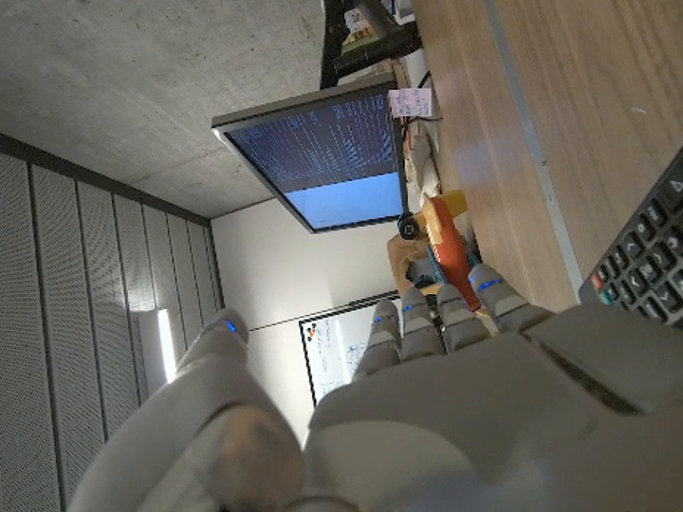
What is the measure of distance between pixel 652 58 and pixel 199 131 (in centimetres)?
173.8

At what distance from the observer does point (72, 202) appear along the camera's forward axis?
1546 millimetres

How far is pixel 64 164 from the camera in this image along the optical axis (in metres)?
1.559

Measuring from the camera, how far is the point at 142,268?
182.4 centimetres

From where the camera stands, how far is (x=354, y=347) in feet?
6.575

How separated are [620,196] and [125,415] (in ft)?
6.239

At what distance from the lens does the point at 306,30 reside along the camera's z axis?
125.0cm

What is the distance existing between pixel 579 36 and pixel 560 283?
0.165 meters

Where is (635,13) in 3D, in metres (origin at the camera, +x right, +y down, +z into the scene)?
(0.126, -0.095, 0.146)

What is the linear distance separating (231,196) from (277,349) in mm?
1051

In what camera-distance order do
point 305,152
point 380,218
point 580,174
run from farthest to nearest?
point 380,218 → point 305,152 → point 580,174

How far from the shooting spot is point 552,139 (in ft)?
0.759

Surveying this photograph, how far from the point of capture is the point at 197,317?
214.7 centimetres

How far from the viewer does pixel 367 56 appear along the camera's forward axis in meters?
0.650

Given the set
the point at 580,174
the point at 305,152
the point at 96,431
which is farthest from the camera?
the point at 96,431

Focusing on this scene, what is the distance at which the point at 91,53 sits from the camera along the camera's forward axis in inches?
44.44

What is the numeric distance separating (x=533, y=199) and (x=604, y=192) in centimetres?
9.6

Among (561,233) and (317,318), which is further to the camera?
(317,318)

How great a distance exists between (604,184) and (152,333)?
193.0 cm

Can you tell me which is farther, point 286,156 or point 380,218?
point 380,218

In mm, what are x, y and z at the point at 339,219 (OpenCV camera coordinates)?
(-8, -109, 1111)

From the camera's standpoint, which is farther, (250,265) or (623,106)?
(250,265)

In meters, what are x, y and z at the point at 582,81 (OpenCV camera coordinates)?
(0.135, -0.089, 0.188)
